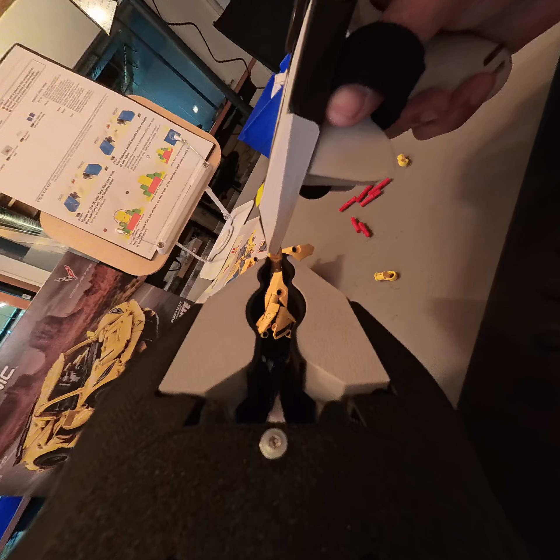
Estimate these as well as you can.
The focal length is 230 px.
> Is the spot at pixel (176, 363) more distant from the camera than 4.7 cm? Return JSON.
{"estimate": true}
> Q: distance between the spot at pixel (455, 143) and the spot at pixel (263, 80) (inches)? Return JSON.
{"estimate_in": 204.9}
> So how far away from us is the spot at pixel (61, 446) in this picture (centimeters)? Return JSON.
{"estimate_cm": 40.0}
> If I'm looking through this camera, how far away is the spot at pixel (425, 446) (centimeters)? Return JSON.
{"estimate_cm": 5.3}
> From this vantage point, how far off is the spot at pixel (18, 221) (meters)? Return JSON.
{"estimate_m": 3.134}
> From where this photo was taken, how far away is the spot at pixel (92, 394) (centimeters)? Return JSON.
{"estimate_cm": 42.9}
